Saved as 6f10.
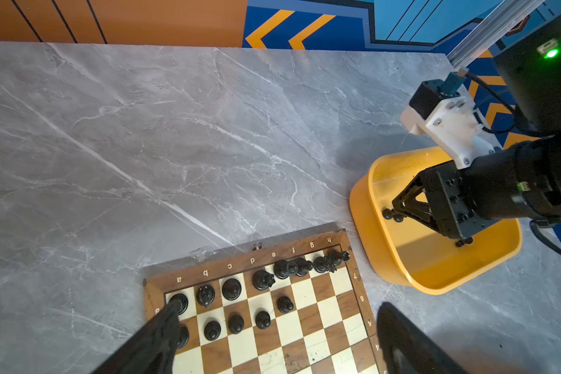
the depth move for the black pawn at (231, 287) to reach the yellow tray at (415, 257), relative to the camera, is farther
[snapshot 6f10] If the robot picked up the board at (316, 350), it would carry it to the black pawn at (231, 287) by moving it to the left in the frame.
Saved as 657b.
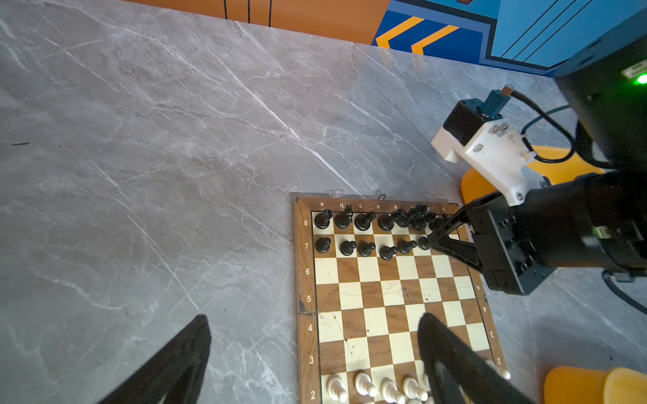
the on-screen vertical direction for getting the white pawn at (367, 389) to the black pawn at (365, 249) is up
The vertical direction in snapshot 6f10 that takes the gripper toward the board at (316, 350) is down.
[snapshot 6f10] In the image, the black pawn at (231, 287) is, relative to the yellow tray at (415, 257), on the left.
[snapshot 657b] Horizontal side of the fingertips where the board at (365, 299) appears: right
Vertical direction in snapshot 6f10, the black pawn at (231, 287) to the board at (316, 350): down.
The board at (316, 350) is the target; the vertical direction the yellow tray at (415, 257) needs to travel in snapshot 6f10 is down.
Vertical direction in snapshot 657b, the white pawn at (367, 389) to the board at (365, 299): up.
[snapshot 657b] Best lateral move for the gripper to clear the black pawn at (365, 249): left.
